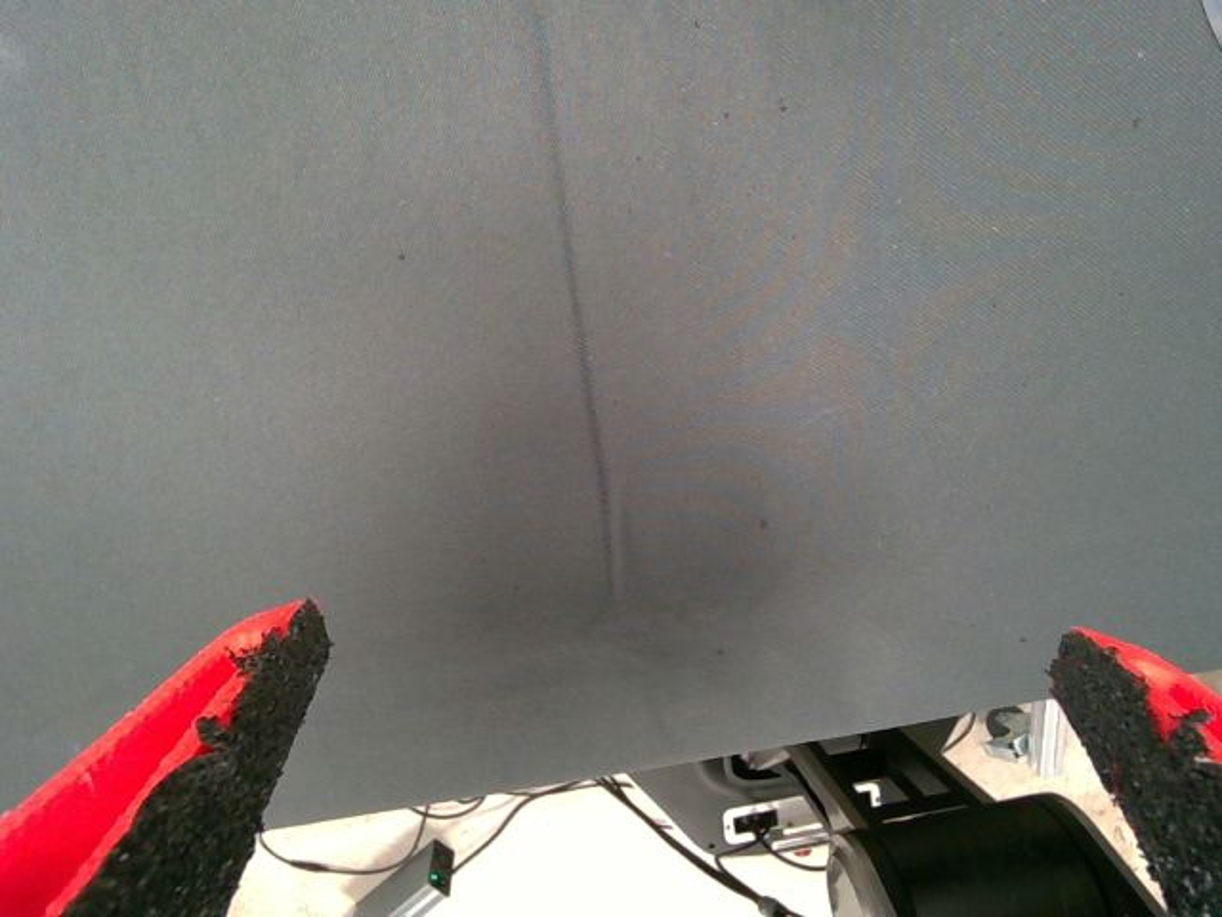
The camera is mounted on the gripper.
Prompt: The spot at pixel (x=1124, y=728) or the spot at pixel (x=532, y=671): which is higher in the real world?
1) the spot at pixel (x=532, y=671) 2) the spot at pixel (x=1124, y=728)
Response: 2

